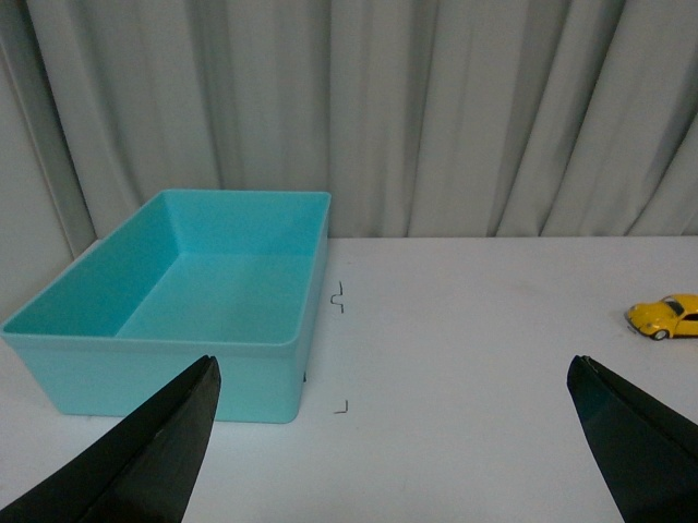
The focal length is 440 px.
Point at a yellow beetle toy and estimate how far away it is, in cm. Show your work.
Position in the image: (666, 316)
Edges: (661, 300), (663, 338)
Size in pixels = √((663 - 661)² + (338 - 300)²) = 38 px
True size ≈ 4.3 cm
Depth = focal length × true size / size in pixels = 440 × 4.3 / 38 = 49.8 cm
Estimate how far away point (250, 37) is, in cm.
50.4
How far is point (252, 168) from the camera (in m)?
0.593
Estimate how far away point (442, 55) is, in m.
0.513
